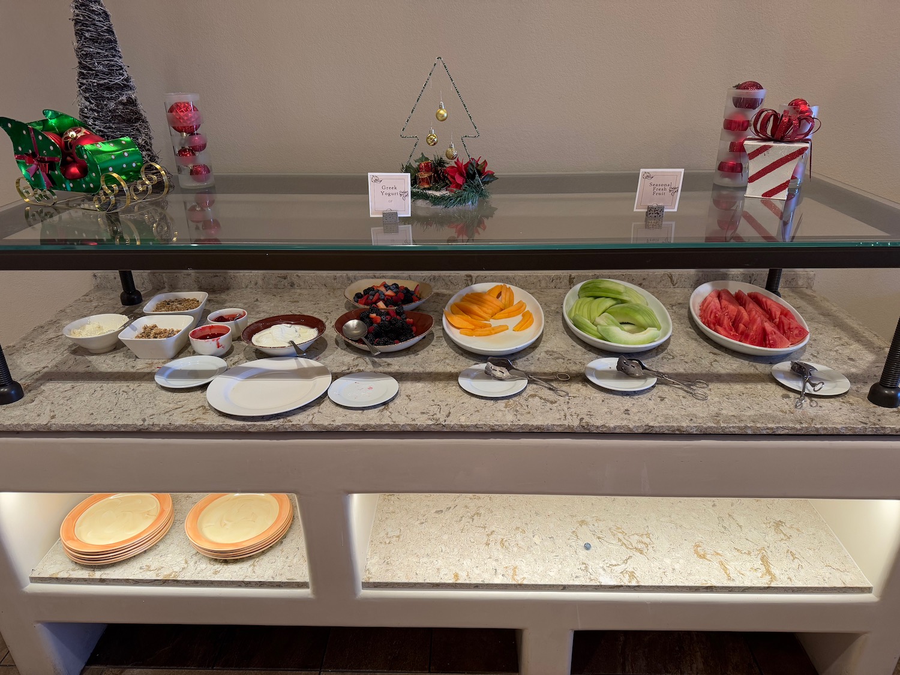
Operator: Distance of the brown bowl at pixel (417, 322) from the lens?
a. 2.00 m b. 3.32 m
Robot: a
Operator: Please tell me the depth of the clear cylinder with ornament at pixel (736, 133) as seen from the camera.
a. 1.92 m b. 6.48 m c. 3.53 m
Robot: a
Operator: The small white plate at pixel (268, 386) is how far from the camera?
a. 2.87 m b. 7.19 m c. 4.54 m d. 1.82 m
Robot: d
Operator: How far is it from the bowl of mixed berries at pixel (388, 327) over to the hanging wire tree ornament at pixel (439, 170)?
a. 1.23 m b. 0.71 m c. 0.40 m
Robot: c
